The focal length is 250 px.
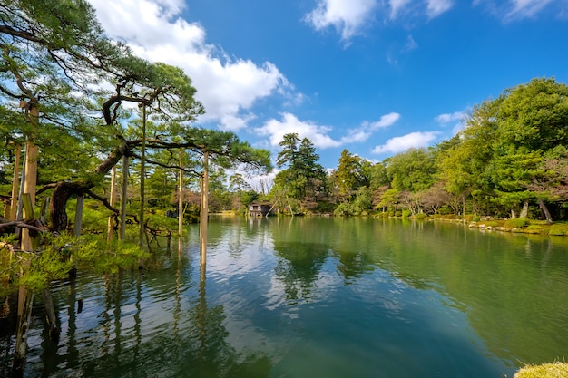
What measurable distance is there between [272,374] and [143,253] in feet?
9.95

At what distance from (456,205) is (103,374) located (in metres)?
41.1

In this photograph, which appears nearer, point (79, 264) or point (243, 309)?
point (79, 264)

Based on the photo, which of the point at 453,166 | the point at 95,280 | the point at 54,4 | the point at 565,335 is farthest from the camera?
the point at 453,166

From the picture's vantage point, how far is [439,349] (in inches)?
185

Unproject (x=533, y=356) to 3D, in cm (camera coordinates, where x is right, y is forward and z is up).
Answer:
(448, 442, -302)

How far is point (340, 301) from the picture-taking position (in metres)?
6.95

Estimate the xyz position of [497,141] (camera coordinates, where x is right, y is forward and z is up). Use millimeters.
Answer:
(21727, 25000, 4797)

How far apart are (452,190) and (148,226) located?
112ft

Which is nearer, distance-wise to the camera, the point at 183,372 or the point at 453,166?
the point at 183,372

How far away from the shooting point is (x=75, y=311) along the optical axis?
19.3 ft

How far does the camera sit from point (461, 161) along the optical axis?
29750 millimetres

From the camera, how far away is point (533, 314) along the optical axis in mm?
6117

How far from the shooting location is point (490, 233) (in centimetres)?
2083

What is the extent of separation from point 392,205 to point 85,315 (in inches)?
1768

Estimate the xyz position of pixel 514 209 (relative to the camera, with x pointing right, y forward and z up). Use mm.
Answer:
(24624, 26219, -2225)

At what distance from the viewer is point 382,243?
648 inches

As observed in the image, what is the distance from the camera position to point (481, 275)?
9.30 m

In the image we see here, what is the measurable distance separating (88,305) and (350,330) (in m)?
6.46

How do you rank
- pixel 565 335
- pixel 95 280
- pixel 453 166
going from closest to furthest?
1. pixel 565 335
2. pixel 95 280
3. pixel 453 166

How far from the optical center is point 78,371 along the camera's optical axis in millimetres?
3896

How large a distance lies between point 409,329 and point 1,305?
9402 mm
